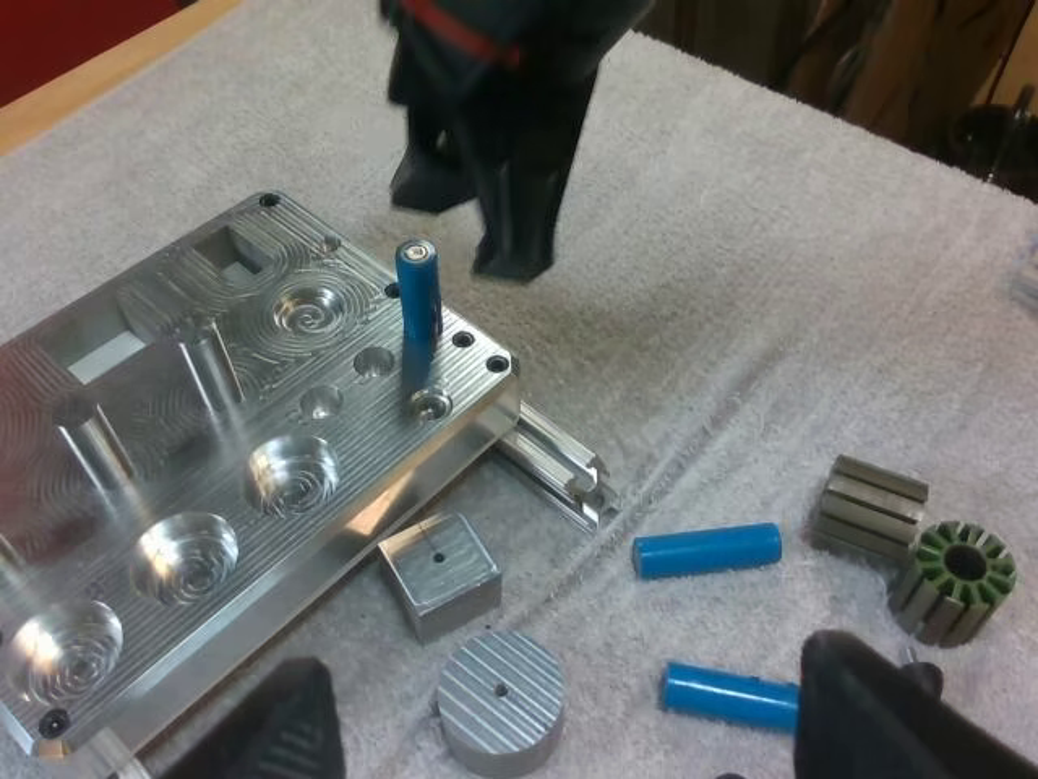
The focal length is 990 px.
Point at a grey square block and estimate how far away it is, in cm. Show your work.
Location: (445, 576)
Edges: (418, 525), (467, 620)
Apparent size = √((467 − 418)² + (620 − 525)²) = 107 px
Physical size ≈ 4.6 cm
Distance from the camera = focal length × physical size ÷ apparent size = 990 × 4.6 ÷ 107 = 42.6 cm
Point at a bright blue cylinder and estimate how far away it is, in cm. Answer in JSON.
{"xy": [416, 255], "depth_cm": 42.3}
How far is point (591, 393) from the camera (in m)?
0.511
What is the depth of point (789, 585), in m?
0.444
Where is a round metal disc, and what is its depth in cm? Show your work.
Location: (498, 693)
Edges: (438, 705), (563, 705)
Apparent size = 563 − 438 = 125 px
Physical size ≈ 4.8 cm
Distance from the camera = focal length × physical size ÷ apparent size = 990 × 4.8 ÷ 125 = 38.0 cm
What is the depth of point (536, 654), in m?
0.393
